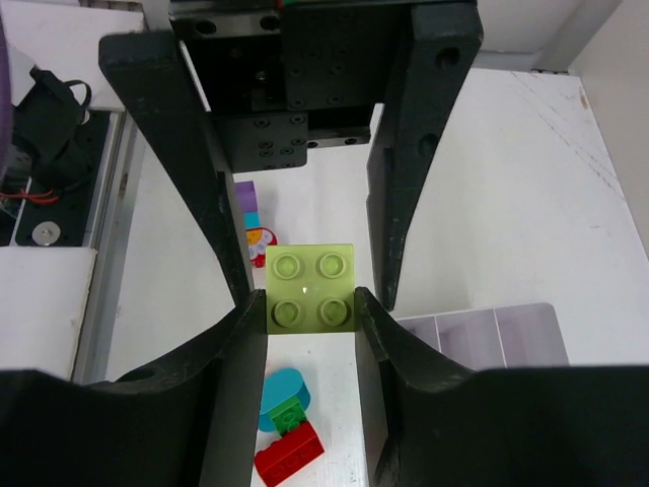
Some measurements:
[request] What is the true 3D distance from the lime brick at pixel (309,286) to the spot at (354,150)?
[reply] roughly 17.8 inches
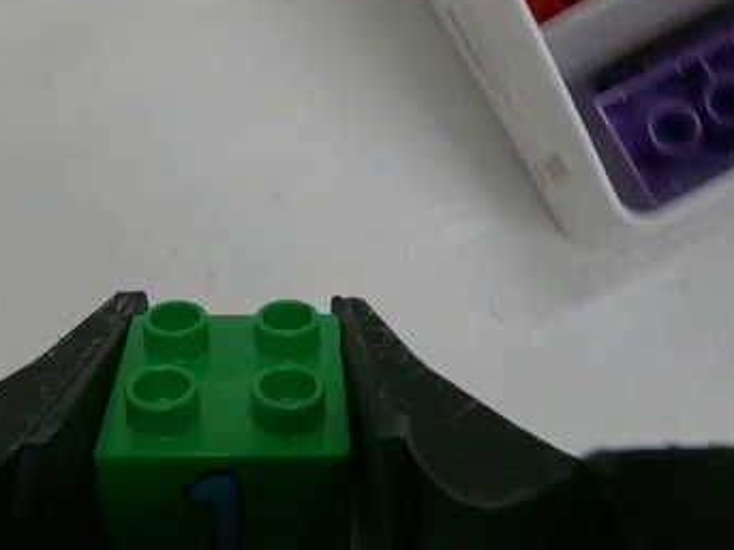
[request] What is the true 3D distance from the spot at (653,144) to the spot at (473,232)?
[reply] roughly 2.6 inches
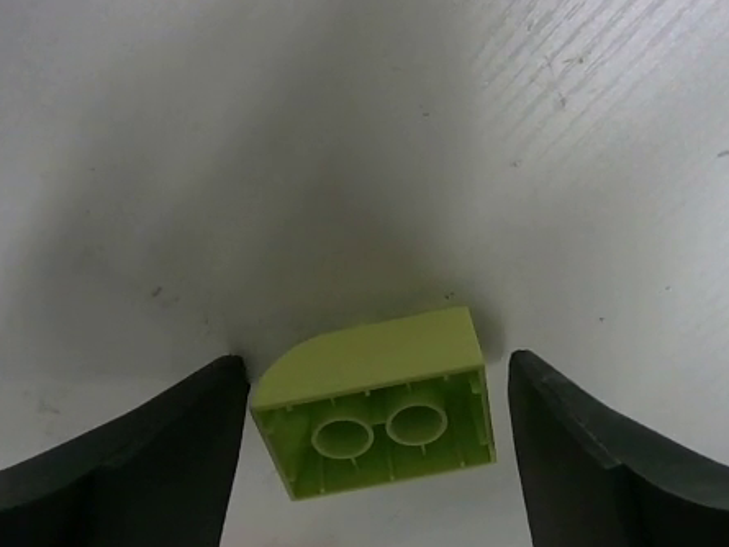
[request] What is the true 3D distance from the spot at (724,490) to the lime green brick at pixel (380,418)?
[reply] roughly 2.8 inches
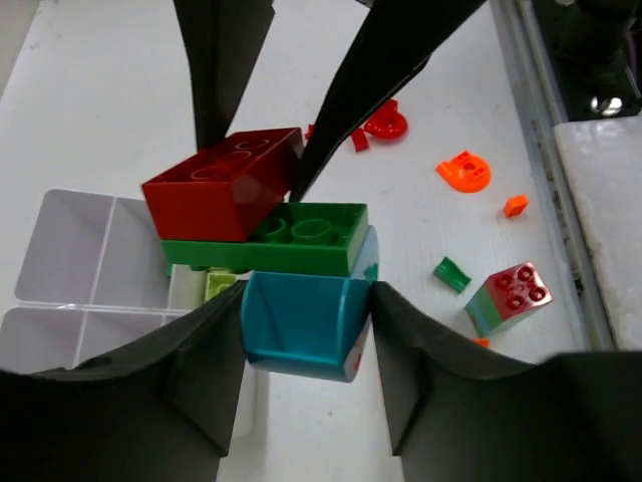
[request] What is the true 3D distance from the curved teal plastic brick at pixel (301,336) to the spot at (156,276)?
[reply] roughly 11.8 inches
